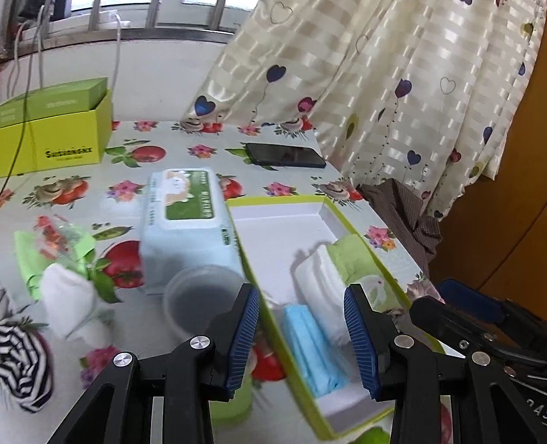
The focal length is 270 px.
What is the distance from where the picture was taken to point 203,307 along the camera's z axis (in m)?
0.188

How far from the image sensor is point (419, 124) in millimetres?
679

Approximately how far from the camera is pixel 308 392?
168 millimetres

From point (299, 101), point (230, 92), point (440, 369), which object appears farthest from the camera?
point (299, 101)

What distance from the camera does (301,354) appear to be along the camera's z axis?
193 millimetres

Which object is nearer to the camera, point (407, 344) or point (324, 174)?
point (407, 344)

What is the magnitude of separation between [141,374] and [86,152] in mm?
434

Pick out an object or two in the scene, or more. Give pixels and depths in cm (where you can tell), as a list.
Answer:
- curtain [387, 63]: 51.1 cm
- white sock [69, 294]
- phone [285, 155]: 53.1 cm
- green crumpled bag [54, 244]
- wet-wipe pack [184, 215]: 24.2 cm
- clear plastic cup [201, 301]

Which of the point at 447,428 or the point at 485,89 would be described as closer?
the point at 447,428

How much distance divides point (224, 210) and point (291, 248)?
106 mm

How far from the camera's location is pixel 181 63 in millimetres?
473

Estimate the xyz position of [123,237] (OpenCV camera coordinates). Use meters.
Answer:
(-0.180, 0.017, 0.282)

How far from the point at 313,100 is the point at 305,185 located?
24.6cm

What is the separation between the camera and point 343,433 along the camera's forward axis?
147 mm

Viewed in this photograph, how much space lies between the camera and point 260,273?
0.289 metres

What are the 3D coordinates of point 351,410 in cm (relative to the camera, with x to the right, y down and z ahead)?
(6.5, 16.9, 18.6)

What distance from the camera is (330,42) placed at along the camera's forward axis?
0.458m
